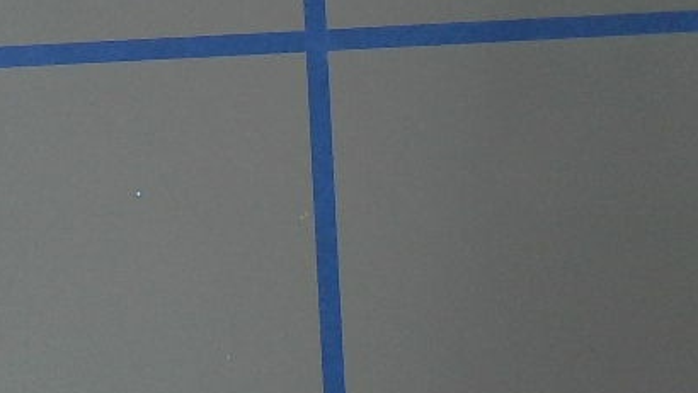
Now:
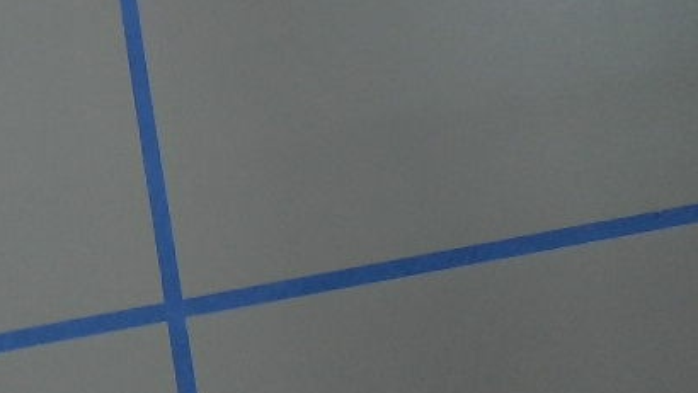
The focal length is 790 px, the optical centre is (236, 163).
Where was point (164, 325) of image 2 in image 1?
[302, 55]
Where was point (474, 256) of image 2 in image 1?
[670, 22]
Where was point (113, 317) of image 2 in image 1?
[246, 39]
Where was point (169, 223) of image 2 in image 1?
out of view
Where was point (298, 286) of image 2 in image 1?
[462, 32]
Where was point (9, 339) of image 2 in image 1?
[127, 49]
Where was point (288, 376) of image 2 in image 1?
[436, 129]
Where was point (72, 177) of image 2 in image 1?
out of view
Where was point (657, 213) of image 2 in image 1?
out of view
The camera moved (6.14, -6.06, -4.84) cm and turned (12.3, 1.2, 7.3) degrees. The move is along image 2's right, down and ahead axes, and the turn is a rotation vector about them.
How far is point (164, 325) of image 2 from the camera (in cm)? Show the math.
In image 1: (302, 55)
Lens distortion: small
Corrected for the turn = (302, 55) rotated by (-12.3, -1.2, -7.3) degrees = (282, 219)
Shift in x = 282 - 164 = 118 px
Pixels from centre = 282 - 236 = 46 px
Depth = (focal length × move right - pixels from centre × move ahead) / shift = (790 × 6.14 - 46 × (-4.84)) / 118 = (4850.6 - (-222.64)) / 118 = 5073.24 / 118 = 43.0 cm
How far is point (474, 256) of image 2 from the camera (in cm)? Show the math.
In image 1: (670, 22)
Lens distortion: small
Corrected for the turn = (670, 22) rotated by (-12.3, -1.2, -7.3) degrees = (630, 142)
Shift in x = 630 - 474 = 156 px
Pixels from centre = 630 - 236 = 394 px
Depth = (focal length × move right - pixels from centre × move ahead) / shift = (790 × 6.14 - 394 × (-4.84)) / 156 = (4850.6 - (-1906.96)) / 156 = 6757.56 / 156 = 43.3 cm
